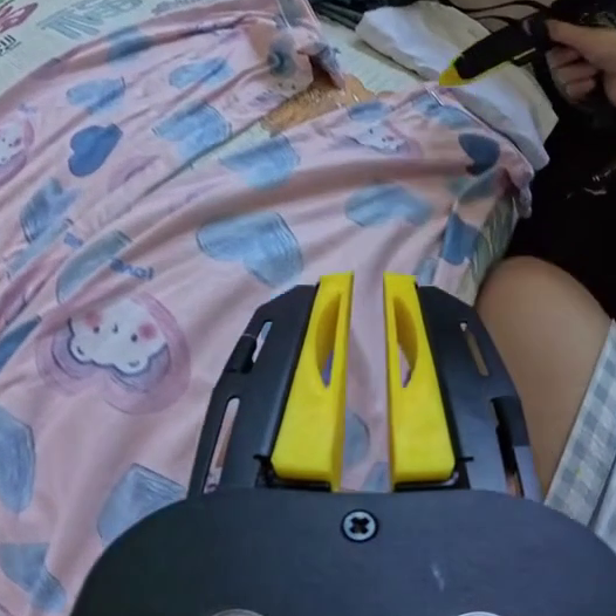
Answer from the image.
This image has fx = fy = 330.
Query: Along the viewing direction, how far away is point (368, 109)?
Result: Approx. 47.4 centimeters
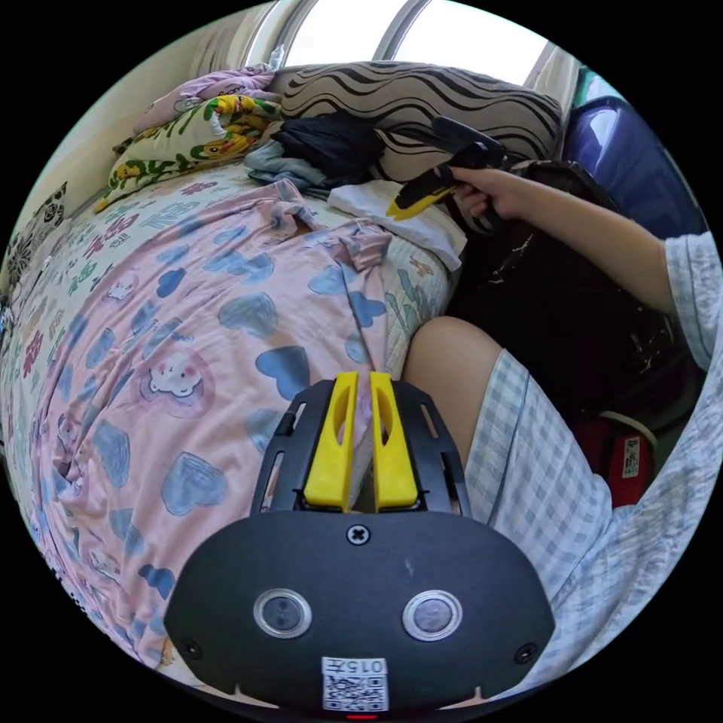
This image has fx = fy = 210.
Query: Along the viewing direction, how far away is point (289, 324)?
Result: Approx. 36.4 centimeters
